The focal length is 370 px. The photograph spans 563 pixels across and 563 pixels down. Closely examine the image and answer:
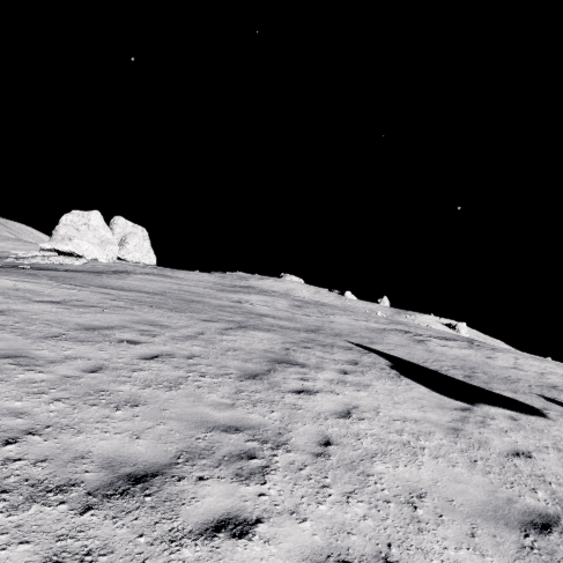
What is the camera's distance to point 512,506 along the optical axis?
4.64 m

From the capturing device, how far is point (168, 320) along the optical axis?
11.1m

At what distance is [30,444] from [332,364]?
291 inches

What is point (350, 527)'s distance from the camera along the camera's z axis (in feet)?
12.0

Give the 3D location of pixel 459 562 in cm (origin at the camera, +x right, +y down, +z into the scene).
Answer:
(179, 283, 346)

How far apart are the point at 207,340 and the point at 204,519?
664cm

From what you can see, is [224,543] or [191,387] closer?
[224,543]

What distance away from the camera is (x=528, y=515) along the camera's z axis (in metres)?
4.52

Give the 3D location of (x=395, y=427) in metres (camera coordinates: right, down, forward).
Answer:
(2.10, 2.71, 6.55)

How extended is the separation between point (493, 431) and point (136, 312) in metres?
9.91

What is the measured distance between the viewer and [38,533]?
2.89 m

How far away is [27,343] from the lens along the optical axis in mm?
6931

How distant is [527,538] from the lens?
4049mm

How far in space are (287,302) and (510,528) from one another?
2027cm

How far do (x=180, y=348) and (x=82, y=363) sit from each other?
243 centimetres

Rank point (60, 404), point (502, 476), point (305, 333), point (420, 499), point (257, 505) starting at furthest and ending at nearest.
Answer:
point (305, 333), point (502, 476), point (60, 404), point (420, 499), point (257, 505)

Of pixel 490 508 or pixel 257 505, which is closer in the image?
pixel 257 505

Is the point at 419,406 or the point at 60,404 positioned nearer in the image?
the point at 60,404

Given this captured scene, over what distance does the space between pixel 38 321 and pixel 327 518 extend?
7820 mm

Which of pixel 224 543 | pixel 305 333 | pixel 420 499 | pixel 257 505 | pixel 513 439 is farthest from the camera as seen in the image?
pixel 305 333

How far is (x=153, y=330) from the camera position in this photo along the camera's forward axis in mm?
9742

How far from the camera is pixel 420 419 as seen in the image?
723cm

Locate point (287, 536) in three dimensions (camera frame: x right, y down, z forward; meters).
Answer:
(0.06, 2.47, 3.36)
